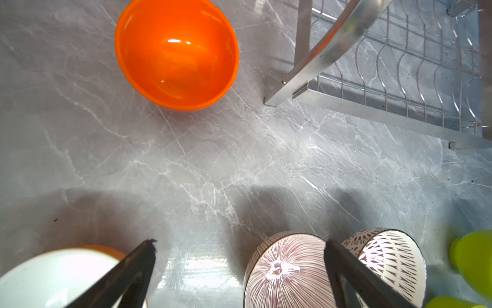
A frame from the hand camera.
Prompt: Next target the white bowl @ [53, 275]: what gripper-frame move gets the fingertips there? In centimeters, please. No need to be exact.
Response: Move the gripper 16 centimetres to the left, 7 centimetres down and 3 centimetres forward.

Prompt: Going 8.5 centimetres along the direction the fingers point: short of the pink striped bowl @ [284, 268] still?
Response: no

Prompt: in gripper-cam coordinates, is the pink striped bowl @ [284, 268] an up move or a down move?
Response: Needs to go down.

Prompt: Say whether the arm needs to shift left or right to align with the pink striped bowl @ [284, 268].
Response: The pink striped bowl @ [284, 268]? right.

